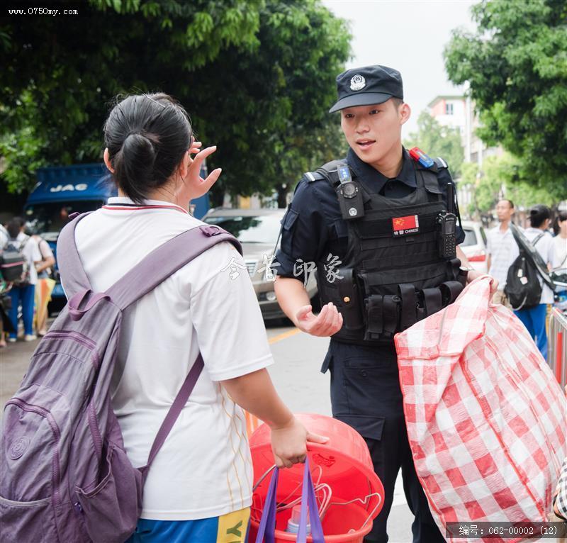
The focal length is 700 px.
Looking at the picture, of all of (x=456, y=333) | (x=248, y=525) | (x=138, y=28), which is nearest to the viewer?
(x=248, y=525)

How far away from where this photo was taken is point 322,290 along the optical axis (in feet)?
8.41

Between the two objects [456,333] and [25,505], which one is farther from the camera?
[456,333]

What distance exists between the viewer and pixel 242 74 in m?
15.3

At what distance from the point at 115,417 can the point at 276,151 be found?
1830cm

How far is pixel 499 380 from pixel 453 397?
170 mm

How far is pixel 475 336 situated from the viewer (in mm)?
2143

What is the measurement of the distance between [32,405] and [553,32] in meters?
19.0

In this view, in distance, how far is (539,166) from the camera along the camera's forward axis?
808 inches

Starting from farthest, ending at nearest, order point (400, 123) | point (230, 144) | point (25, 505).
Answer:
point (230, 144), point (400, 123), point (25, 505)

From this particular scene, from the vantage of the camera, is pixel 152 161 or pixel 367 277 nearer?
pixel 152 161

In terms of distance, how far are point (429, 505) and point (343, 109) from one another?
4.61 ft

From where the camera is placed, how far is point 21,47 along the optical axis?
10875 millimetres

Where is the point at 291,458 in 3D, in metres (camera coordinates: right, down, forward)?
(0.02, 0.48, 1.79)

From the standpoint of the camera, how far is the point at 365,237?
247cm

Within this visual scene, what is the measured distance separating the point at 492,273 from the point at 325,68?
11.9 metres

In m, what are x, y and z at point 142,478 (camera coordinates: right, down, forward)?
(-0.33, 0.48, 1.63)

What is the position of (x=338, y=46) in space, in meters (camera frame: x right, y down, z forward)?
(1.41, -5.77, 17.98)

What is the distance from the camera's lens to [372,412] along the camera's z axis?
8.08 feet

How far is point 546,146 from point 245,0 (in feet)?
37.3

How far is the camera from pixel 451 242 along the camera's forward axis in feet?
8.41

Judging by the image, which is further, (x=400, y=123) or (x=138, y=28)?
(x=138, y=28)

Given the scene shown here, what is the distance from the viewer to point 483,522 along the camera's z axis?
2.12 metres
